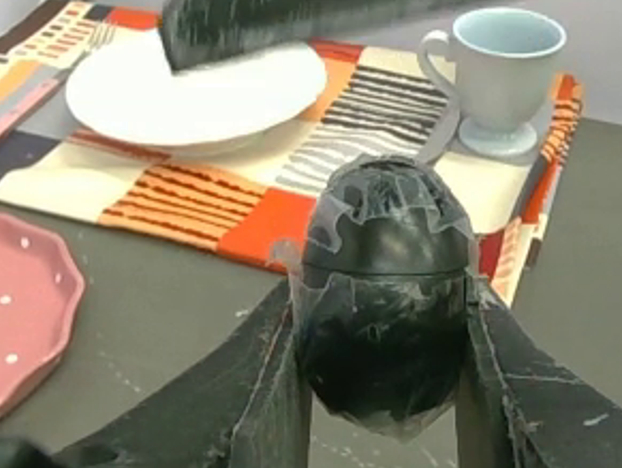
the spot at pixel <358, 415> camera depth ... 0.116 m
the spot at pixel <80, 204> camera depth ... 0.615 m
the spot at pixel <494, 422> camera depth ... 0.088 m
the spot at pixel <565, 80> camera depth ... 0.725 m
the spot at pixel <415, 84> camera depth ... 0.739 m
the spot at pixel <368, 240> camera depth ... 0.112 m
